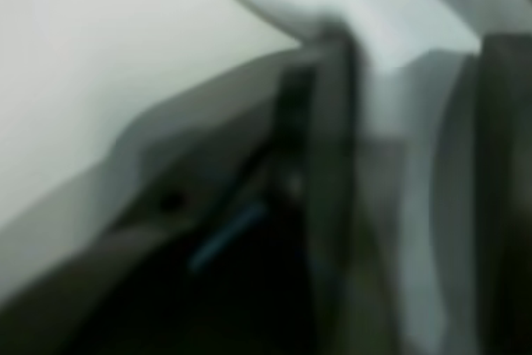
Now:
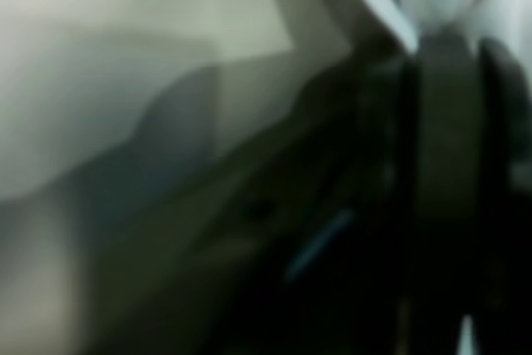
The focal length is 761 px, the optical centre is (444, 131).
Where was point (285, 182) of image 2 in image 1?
on the gripper
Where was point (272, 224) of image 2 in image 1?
on the gripper
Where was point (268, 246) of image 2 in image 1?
on the gripper
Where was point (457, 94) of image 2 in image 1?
on the gripper
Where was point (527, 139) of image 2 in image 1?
on the gripper
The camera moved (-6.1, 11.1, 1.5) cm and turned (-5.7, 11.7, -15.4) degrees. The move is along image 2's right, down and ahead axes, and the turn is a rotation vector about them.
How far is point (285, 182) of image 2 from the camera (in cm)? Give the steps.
Same point in image 1: it moves with the camera, so can't triangulate
Depth ≈ 9.1 cm
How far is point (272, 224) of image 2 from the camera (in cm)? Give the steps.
Same point in image 1: it moves with the camera, so can't triangulate
Depth ≈ 8.3 cm
